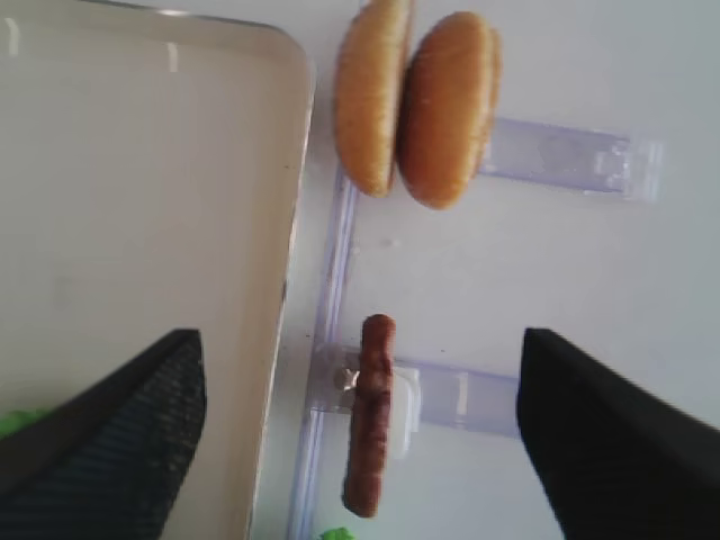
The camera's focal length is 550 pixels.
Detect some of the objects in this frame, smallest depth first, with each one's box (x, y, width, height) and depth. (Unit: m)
1. orange bread bun: [334, 0, 79, 197]; 0.217 m
2. orange bread bun: [397, 12, 105, 197]; 0.226 m
3. brown sausage: [342, 315, 54, 203]; 0.226 m
4. beige tray: [0, 0, 314, 539]; 0.319 m

